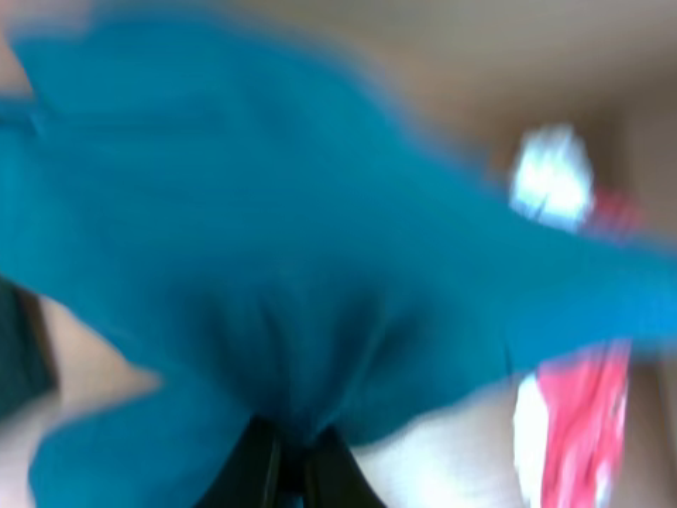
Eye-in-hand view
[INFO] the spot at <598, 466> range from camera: 0.724 m
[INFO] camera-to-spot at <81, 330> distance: 0.411 m
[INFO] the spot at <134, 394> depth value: 0.424 m
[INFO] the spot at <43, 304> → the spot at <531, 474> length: 0.678 m
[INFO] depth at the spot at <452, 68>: 0.718 m
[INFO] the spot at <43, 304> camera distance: 0.397 m
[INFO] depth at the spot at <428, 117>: 0.701 m
